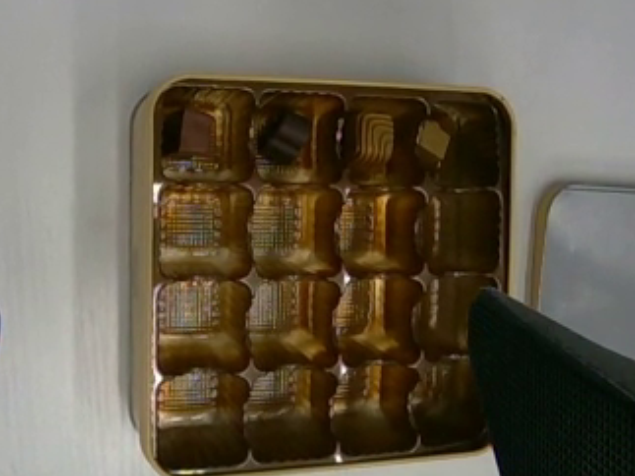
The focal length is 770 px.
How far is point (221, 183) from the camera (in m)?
0.38
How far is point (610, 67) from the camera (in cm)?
45.3
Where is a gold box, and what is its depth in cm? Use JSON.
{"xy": [142, 286], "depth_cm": 34.7}
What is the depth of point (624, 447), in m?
0.09
